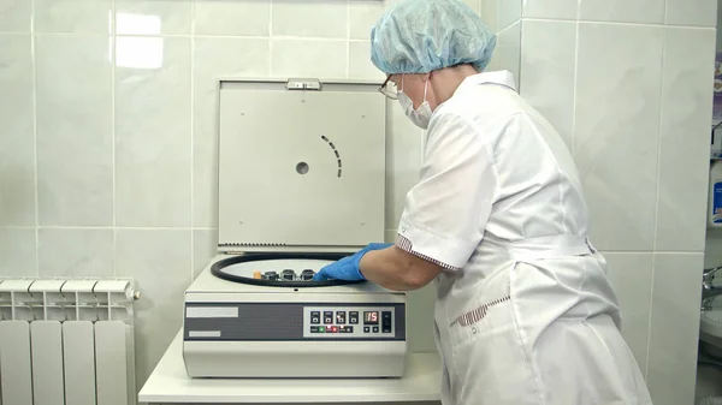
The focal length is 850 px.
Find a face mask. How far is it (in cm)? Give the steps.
Pixel: (418, 113)
Opposite edges: (402, 83), (427, 126)
Span in the image = √((427 - 402)² + (126 - 83)²) = 50 px
Real span ≈ 10.1 cm
Distance = focal length · real span / span in the image = 850 · 10.1 / 50 = 171.7 cm
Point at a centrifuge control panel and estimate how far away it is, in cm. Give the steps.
Pixel: (348, 322)
Opposite edges: (303, 322), (394, 322)
Span in the image = 394 - 303 = 91 px
Real span ≈ 17.8 cm
Distance = focal length · real span / span in the image = 850 · 17.8 / 91 = 166.3 cm
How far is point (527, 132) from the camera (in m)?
1.52
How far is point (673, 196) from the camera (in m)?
1.91
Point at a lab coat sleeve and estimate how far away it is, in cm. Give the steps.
Pixel: (450, 194)
Opposite edges: (435, 262), (466, 118)
Span in the image = √((466 - 435)² + (262 - 118)²) = 147 px
Real span ≈ 26.2 cm
Distance = focal length · real span / span in the image = 850 · 26.2 / 147 = 151.5 cm
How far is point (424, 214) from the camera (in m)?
1.51
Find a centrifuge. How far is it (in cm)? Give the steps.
Pixel: (294, 236)
Opposite edges: (286, 375), (306, 79)
Span in the image = √((306 - 286)² + (375 - 79)²) = 297 px
Real span ≈ 72.1 cm
Distance = focal length · real span / span in the image = 850 · 72.1 / 297 = 206.3 cm
